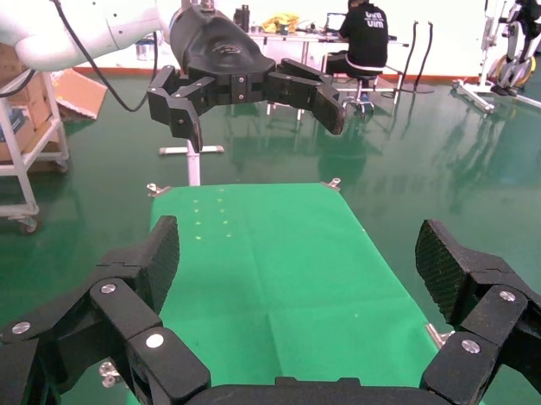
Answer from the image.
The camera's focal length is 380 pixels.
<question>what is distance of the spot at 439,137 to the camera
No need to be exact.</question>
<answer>3155mm</answer>
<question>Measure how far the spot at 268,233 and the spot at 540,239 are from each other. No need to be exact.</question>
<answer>1805mm</answer>
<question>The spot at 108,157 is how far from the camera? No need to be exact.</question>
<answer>2529mm</answer>
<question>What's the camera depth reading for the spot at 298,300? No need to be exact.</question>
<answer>815mm</answer>
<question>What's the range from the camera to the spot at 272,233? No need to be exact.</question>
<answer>1015mm</answer>
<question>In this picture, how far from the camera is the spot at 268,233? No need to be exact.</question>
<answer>1015mm</answer>
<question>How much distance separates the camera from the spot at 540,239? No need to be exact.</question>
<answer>2026mm</answer>
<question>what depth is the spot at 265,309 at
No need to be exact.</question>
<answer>793mm</answer>
